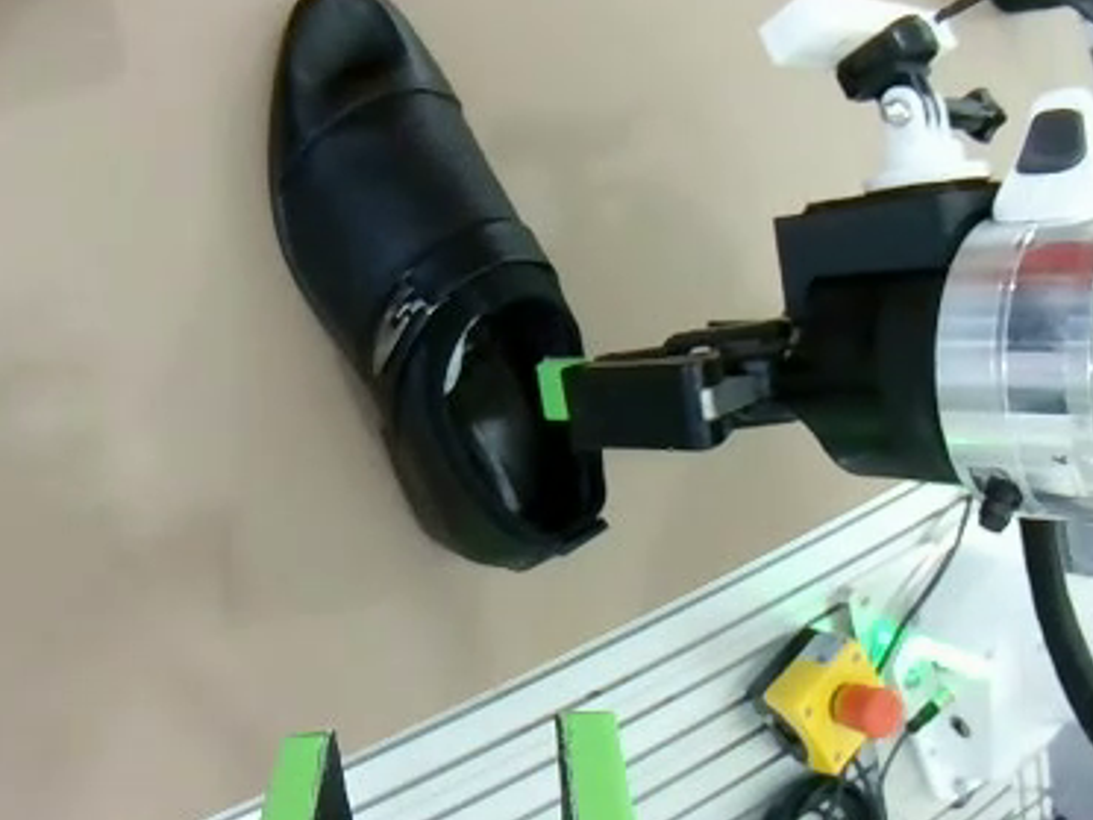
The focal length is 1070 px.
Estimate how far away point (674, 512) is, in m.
0.563
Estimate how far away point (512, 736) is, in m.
0.686
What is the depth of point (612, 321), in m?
0.540
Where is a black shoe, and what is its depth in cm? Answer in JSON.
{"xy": [415, 260], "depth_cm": 42.2}
